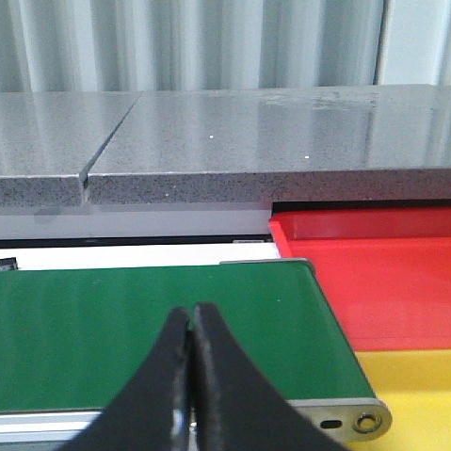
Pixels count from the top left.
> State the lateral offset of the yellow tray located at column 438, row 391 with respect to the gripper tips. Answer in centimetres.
Right 17.6 cm
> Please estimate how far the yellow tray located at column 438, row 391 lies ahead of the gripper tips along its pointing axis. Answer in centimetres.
~17.7 cm
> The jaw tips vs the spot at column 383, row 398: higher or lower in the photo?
Higher
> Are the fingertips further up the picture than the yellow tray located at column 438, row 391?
Yep
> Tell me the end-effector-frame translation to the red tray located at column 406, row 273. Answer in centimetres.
Right 22.4 cm, down 16.0 cm and forward 34.5 cm
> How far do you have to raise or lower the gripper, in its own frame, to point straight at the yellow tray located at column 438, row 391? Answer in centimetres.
Down 16.8 cm
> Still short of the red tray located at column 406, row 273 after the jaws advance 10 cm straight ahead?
Yep
